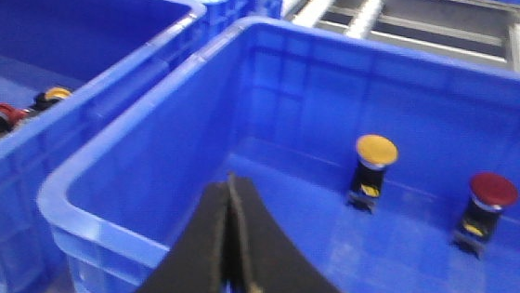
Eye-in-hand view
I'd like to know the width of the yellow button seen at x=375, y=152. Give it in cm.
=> 3.9
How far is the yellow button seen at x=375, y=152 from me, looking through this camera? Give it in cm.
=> 44.2
